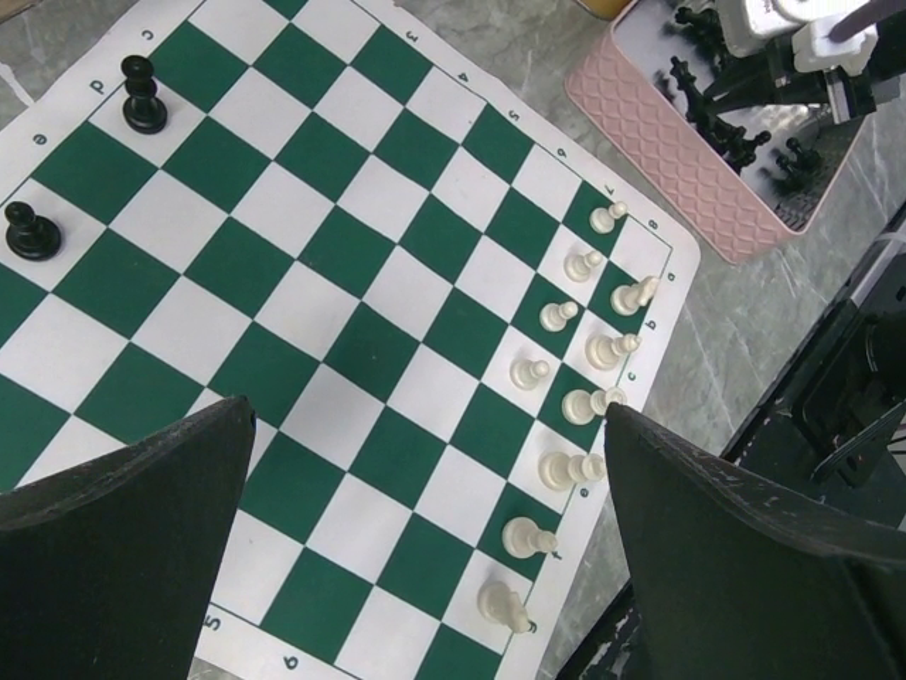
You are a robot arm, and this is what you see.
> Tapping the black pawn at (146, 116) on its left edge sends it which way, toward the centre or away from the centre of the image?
toward the centre
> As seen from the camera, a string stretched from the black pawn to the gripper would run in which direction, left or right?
right
